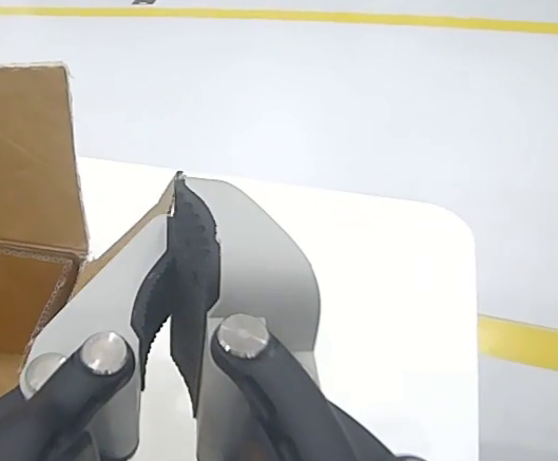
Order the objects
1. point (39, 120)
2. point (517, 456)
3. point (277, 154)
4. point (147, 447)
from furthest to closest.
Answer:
point (277, 154) > point (517, 456) > point (147, 447) > point (39, 120)

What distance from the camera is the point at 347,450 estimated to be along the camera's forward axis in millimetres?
76

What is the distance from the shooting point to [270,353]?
8.7 centimetres

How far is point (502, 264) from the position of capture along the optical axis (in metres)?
1.36

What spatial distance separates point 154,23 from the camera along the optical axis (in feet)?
7.38

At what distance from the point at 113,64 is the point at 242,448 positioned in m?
2.17

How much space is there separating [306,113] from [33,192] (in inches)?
60.19

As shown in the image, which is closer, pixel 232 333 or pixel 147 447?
pixel 232 333

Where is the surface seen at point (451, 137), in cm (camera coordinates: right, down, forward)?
(52.2, -28.4, 169.2)

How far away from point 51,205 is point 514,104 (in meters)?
1.81

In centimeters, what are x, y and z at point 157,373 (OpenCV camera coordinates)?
(-11.0, 12.9, 43.4)

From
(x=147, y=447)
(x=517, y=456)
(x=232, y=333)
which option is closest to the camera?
(x=232, y=333)

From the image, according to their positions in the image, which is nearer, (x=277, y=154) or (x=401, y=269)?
(x=401, y=269)

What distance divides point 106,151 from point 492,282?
1191 millimetres

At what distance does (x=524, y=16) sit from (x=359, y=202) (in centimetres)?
209.9

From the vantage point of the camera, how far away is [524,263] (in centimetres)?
136.5

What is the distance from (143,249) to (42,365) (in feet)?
0.12

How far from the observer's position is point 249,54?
2041 mm

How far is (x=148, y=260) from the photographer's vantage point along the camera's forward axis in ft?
0.36

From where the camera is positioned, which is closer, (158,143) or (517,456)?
(517,456)

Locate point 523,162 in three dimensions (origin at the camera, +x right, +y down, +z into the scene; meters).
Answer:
(0.702, -0.193, 1.617)

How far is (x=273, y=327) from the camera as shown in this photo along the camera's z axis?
100 mm

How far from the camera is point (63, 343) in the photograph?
8.7 cm
